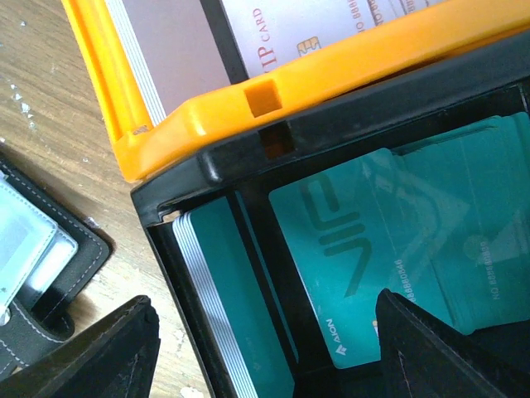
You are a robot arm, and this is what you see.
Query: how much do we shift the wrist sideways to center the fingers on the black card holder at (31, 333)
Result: Left 10.4 cm
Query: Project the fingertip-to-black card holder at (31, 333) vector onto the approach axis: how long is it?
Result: Approximately 3.0 cm
